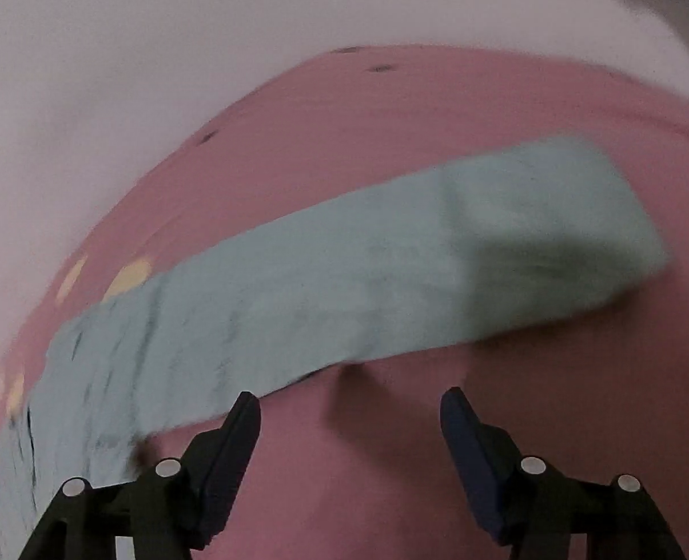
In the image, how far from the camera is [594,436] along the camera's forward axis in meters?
0.11

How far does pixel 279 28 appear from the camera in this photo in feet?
2.28

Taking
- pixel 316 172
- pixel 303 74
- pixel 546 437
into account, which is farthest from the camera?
pixel 303 74

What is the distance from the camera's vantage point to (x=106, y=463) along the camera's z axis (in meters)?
0.20

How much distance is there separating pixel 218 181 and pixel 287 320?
319 mm

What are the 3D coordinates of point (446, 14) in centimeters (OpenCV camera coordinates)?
(17.7, -48.1, 47.9)

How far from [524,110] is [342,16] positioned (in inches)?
23.32

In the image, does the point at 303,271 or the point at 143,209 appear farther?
the point at 143,209

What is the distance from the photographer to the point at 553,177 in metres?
0.21

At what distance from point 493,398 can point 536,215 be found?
121 millimetres

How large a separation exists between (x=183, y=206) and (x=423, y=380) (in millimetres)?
424

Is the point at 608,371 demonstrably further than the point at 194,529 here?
Yes

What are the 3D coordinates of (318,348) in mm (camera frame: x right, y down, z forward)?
(-15, 38, 195)

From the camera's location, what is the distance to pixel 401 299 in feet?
0.64

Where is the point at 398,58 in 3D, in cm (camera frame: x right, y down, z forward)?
(9.1, -39.1, 52.8)

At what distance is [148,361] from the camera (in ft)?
0.82

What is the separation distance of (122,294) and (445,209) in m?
0.34

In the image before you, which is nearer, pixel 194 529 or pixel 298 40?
pixel 194 529

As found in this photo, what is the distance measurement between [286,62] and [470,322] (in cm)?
83.7

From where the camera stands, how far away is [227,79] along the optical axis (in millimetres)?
702

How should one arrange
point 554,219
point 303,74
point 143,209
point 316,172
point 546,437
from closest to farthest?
point 546,437
point 554,219
point 316,172
point 143,209
point 303,74

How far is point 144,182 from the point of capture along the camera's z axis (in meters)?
0.68

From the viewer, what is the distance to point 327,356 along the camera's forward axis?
0.624 feet
